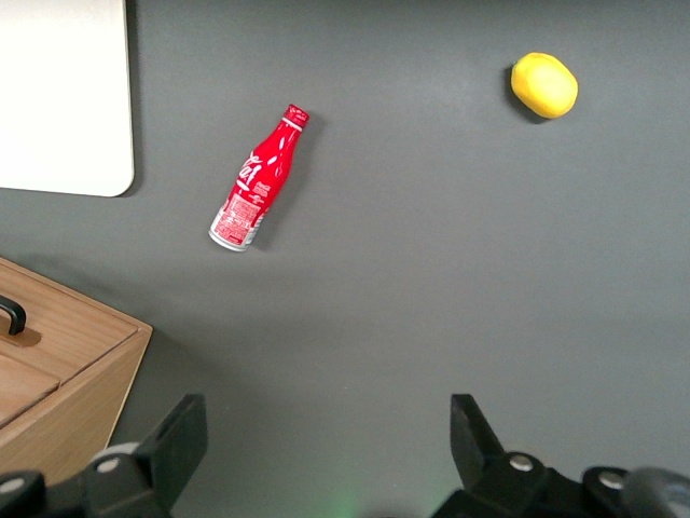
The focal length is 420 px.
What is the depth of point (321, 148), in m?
0.523
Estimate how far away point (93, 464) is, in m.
0.100
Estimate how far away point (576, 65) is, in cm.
49.2
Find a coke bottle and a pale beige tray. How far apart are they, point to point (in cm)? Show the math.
Coke bottle: pixel (258, 181), depth ≈ 47.8 cm
Pale beige tray: pixel (60, 97), depth ≈ 51.3 cm
Gap in the image plane ≈ 27.8 cm
Depth gap = 51.3 - 47.8 = 3.5 cm
Distance = √(gap in the image plane² + depth gap²) = √(27.8² + 3.5²) = 28.0 cm
